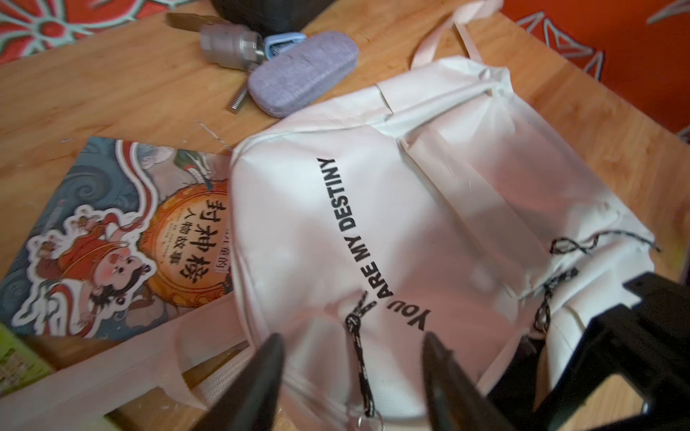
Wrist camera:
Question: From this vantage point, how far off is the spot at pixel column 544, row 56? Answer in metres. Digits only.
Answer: 0.44

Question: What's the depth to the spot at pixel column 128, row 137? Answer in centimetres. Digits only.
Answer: 26

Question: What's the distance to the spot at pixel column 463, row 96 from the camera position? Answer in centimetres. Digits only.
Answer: 32

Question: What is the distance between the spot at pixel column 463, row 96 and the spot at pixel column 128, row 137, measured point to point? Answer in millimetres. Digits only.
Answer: 402

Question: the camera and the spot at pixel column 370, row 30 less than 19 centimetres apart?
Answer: No

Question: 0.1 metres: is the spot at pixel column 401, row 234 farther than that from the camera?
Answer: Yes

